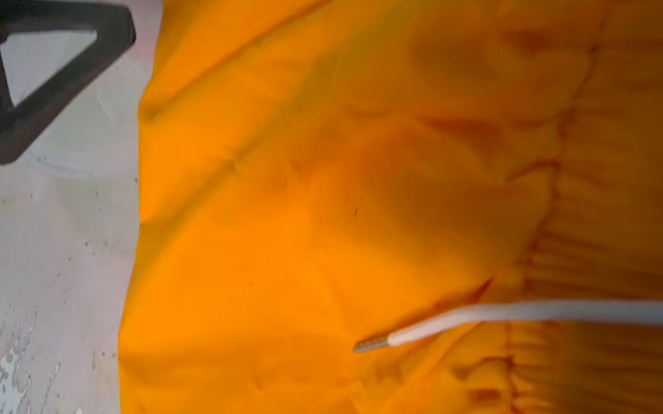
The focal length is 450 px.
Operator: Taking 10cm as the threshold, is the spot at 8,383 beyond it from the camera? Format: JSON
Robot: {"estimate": true}
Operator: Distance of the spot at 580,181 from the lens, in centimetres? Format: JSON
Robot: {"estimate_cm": 15.3}
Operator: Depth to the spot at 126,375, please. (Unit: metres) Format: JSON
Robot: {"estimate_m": 0.226}
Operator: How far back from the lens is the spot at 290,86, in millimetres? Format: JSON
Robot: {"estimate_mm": 194}
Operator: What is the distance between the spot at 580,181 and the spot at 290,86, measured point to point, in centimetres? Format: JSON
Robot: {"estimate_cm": 10.9}
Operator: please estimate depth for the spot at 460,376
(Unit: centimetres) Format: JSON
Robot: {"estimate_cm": 15.6}
